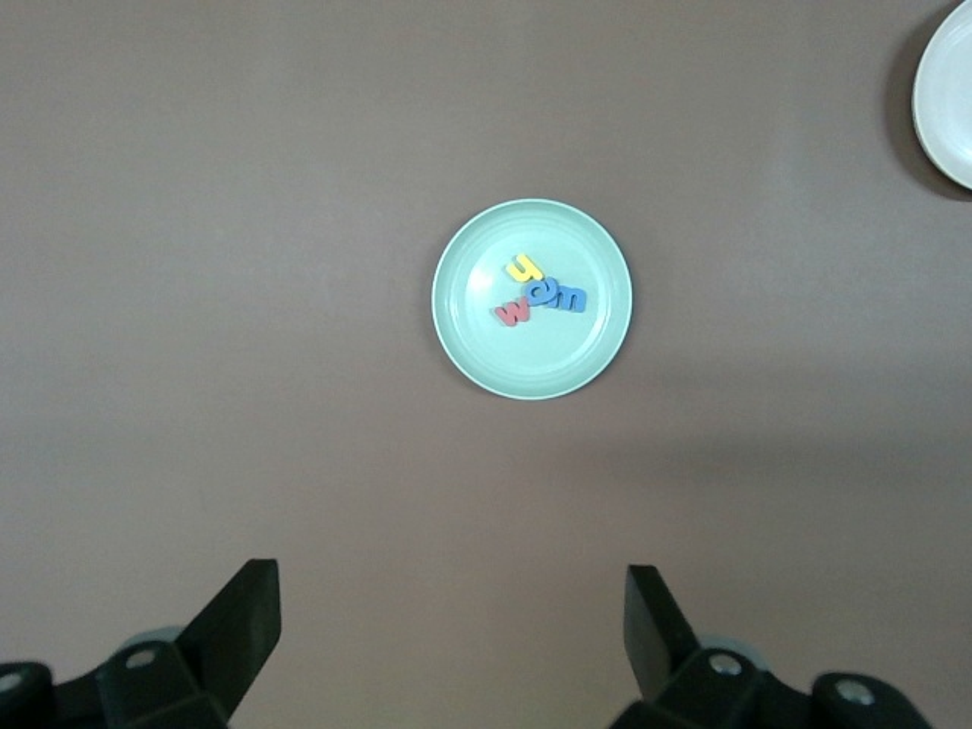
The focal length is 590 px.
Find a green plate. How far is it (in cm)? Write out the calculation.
Position in the image: (558, 348)
Edge pixels: (432, 299), (631, 299)
Size in the image = 631 - 432 = 199 px
True size ≈ 19.9 cm
Distance from the camera = focal length × true size / size in the image = 590 × 19.9 / 199 = 59.0 cm
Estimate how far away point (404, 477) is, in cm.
63.9
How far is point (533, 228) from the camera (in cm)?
59.7
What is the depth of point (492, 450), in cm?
63.3
